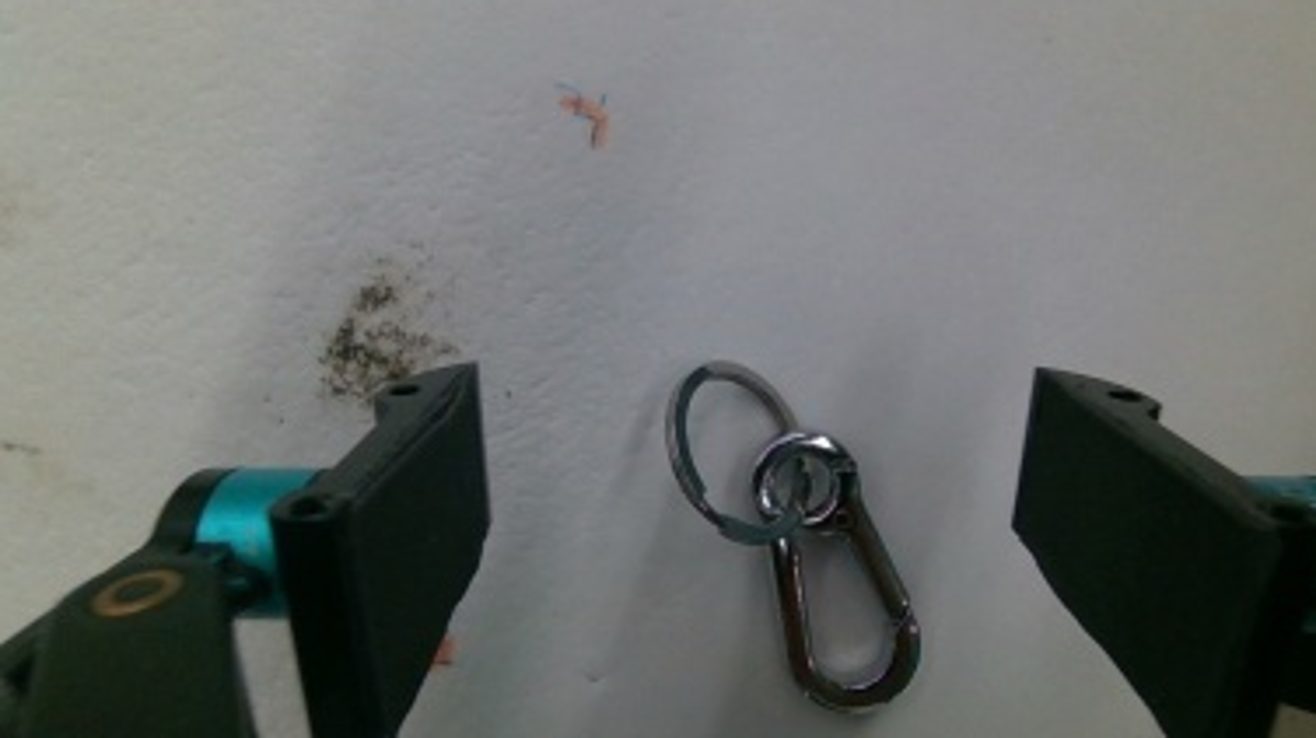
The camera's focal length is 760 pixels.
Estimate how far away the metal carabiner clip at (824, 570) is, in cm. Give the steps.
Physical span ≈ 6.4 cm
Endpoints: (704, 369), (898, 693)
Apparent span = √((898 − 704)² + (693 − 369)²) = 378 px
Depth = focal length × physical span / apparent span = 760 × 6.4 / 378 = 12.9 cm
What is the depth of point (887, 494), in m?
0.135
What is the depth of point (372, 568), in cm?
6.9
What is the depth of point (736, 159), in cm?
13.6
